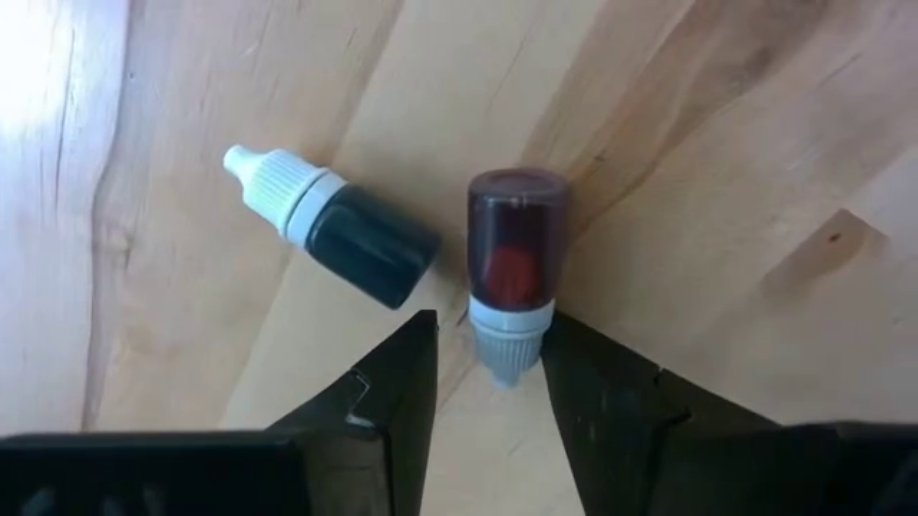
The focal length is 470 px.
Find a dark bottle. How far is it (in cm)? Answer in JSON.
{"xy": [362, 238], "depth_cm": 9.6}
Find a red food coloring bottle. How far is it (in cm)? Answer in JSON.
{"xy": [518, 195], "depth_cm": 8.4}
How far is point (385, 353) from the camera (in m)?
0.081
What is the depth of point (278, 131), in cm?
10.5
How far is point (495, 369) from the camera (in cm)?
10.2
